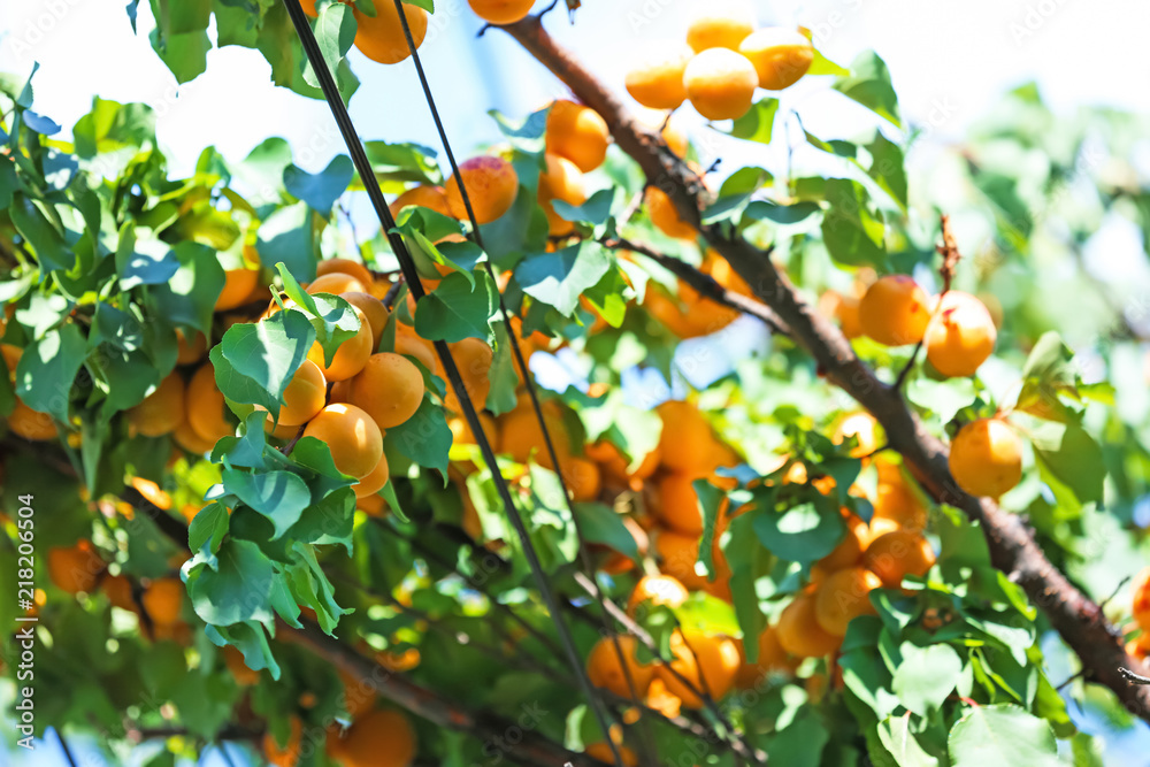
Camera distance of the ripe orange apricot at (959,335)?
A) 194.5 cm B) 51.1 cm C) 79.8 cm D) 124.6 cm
C

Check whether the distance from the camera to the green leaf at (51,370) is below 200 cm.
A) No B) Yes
B

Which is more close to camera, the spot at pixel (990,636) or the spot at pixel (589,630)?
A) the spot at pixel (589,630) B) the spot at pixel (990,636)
B

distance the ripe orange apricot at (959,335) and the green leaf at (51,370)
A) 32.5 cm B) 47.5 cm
B

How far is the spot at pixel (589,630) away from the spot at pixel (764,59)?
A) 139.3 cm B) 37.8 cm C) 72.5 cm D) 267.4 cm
B

